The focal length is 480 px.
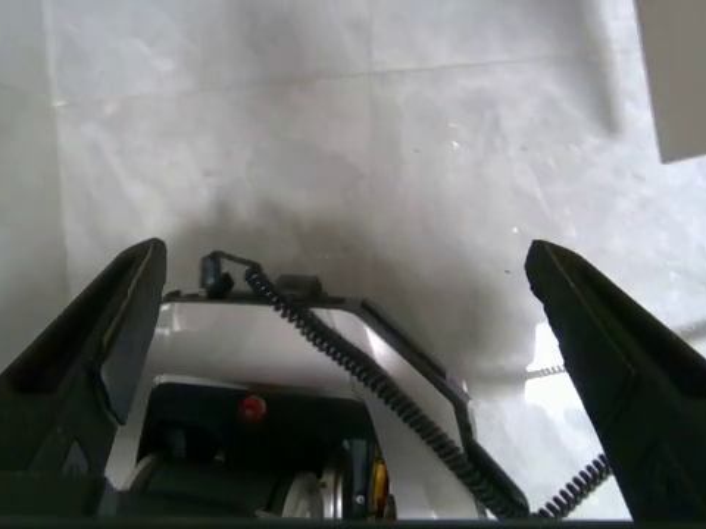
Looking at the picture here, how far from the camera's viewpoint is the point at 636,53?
64.1 cm

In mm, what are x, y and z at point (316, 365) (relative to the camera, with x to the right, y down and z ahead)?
(-38, 104, 495)

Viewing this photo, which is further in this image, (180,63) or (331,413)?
(180,63)

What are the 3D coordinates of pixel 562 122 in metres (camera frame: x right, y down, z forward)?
(0.281, -0.192, 0.670)

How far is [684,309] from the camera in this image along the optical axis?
2.176 ft

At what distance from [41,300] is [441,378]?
70.1 centimetres

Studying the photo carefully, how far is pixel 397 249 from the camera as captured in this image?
2.379ft

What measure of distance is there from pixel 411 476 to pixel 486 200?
0.389 m

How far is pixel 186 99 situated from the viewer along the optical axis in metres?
0.770

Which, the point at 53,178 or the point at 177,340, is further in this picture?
the point at 53,178

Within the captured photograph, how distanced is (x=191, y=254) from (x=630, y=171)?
652mm

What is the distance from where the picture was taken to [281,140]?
74.2 centimetres

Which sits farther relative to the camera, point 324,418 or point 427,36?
point 427,36

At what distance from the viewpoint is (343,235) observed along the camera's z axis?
0.737m

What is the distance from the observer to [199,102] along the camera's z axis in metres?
0.765

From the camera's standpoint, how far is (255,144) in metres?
0.750

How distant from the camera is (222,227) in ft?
2.530

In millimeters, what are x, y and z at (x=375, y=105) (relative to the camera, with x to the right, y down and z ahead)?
(33, -235, 711)

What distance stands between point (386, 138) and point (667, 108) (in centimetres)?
34.1

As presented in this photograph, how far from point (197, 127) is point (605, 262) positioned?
64.0 centimetres

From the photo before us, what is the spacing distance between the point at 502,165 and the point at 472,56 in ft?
0.513
